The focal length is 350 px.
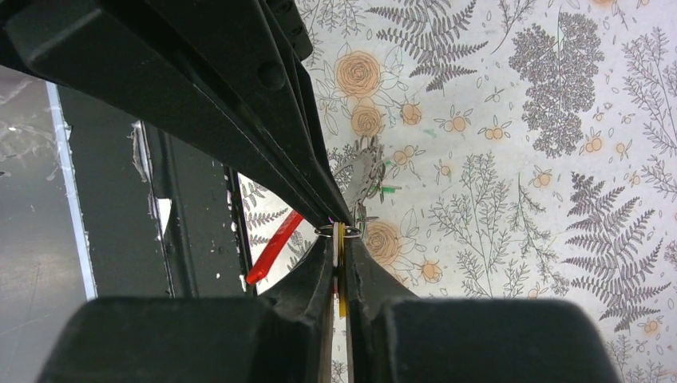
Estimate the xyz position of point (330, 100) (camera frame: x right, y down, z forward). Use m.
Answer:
(-0.010, -0.081, 0.294)

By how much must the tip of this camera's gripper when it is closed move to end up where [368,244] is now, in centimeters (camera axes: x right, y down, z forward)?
(2.4, 2.4, 15.1)

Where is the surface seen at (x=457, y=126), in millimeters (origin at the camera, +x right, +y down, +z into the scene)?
(102, -61, 303)

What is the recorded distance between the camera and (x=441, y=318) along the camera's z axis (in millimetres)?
32

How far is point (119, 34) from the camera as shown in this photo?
2.91 inches

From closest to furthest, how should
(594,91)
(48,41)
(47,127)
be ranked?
(48,41) < (47,127) < (594,91)

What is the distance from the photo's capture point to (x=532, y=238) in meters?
0.312

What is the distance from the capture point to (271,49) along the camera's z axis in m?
0.096

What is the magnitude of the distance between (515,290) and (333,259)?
269 mm

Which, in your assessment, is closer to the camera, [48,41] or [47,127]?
[48,41]

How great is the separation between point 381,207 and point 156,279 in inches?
7.75

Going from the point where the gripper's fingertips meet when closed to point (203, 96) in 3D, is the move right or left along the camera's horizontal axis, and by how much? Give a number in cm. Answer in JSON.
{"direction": "left", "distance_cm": 3.8}

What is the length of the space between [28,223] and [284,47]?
282 mm

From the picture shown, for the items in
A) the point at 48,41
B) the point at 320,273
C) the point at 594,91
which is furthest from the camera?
the point at 594,91

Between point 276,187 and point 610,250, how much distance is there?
1.110 feet

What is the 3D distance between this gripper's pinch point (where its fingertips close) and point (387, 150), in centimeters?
16.6

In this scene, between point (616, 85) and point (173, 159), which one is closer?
point (173, 159)

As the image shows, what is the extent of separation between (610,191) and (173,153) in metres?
0.391

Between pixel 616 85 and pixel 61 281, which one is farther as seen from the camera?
pixel 616 85

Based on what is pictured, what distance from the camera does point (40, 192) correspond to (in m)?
0.275

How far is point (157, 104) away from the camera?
93 mm

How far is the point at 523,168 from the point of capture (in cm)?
30.9

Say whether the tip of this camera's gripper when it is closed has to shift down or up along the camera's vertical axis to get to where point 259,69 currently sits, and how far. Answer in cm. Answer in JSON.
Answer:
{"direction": "up", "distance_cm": 5.4}

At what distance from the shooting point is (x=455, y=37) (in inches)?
11.85

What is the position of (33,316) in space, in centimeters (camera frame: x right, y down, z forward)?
(-25.1, 9.8, 27.8)

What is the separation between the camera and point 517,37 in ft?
1.002

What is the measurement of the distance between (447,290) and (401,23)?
0.238 metres
